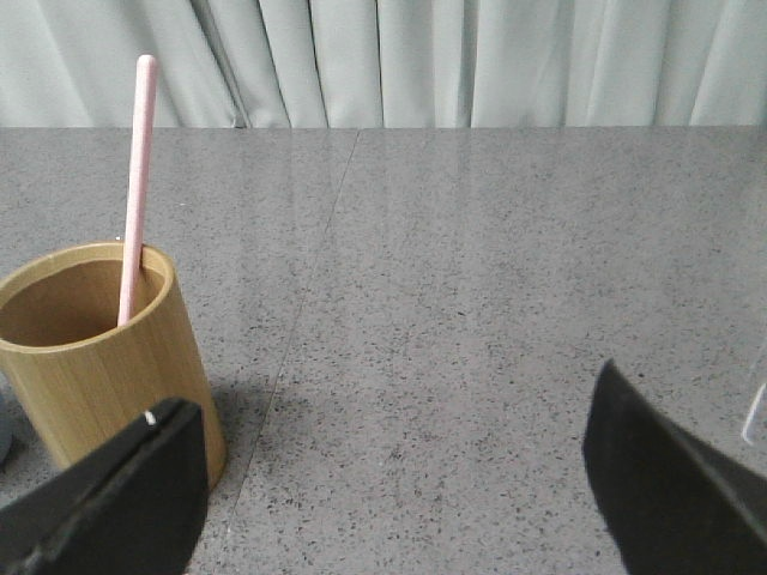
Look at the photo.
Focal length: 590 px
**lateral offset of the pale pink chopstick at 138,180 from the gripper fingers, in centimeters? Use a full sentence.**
The arm's lateral step to align the jaws with the pale pink chopstick at 138,180 is 11.6 centimeters to the left.

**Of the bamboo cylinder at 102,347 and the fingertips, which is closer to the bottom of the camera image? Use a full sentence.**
The fingertips are closer to the bottom edge than the bamboo cylinder at 102,347.

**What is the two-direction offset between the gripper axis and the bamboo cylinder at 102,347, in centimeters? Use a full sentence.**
The gripper should go 11.6 centimeters to the left and 4.2 centimeters down.

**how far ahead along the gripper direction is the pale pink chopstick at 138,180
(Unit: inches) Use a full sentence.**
Along where the gripper points, the separation between its tips and the pale pink chopstick at 138,180 is 6.9 inches.

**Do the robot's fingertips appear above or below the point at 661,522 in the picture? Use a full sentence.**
The robot's fingertips appear above the point at 661,522 in the picture.

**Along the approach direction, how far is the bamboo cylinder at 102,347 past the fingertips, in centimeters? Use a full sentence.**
Projected onto the approach axis, the distance from the fingertips to the bamboo cylinder at 102,347 comes to 11.6 centimeters.

